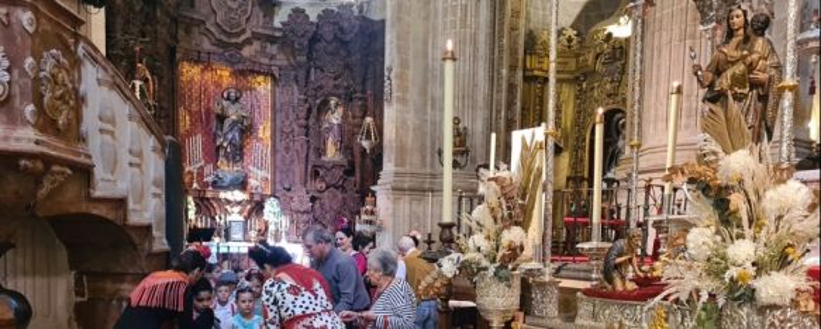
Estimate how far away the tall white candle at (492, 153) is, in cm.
402.5
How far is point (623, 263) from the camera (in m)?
2.941
